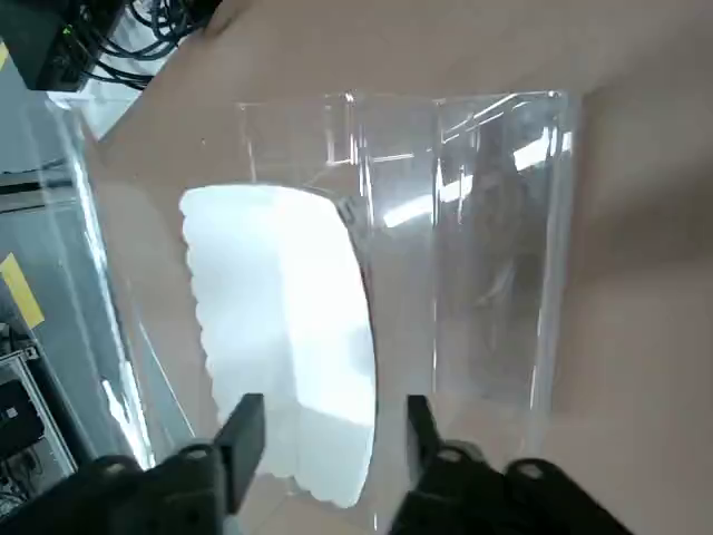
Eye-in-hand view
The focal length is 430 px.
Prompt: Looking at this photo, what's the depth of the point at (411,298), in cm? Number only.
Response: 36.7

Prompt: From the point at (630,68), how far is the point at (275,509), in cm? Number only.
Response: 61.0

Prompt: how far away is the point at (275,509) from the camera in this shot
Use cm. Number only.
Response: 57.8

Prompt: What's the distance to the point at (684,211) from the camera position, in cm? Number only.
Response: 25.5

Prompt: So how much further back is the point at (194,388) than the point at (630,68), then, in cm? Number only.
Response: 40.3

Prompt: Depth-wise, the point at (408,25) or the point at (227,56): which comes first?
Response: point at (408,25)

